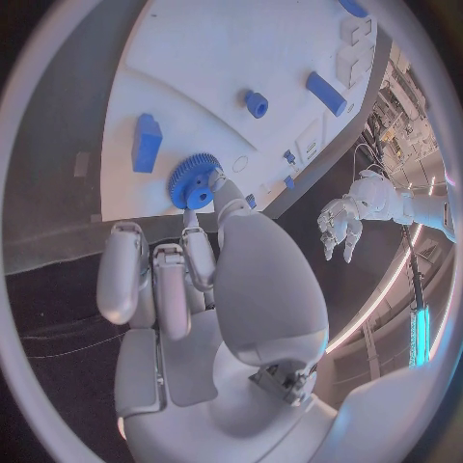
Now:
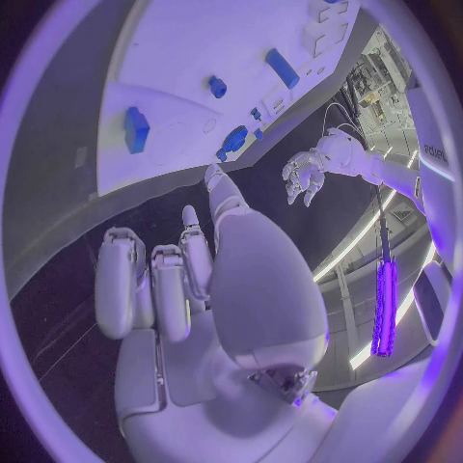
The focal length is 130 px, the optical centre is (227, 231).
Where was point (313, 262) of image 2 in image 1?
[339, 324]
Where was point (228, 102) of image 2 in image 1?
[263, 135]
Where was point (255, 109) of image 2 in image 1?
[288, 151]
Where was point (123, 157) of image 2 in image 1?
[131, 179]
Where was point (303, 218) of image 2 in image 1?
[330, 274]
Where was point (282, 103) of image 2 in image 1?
[314, 147]
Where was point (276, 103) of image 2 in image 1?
[309, 146]
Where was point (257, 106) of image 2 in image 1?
[290, 148]
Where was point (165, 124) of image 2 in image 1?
[187, 149]
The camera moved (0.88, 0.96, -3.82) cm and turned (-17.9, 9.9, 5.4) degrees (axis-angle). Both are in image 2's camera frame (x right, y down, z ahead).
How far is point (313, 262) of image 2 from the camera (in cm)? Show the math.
In image 1: (339, 324)
Lens distortion: too large to triangulate
Depth by eye: about 113.6 cm
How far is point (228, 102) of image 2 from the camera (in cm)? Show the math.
In image 1: (263, 135)
Lens distortion: too large to triangulate
Depth by eye: about 13.0 cm
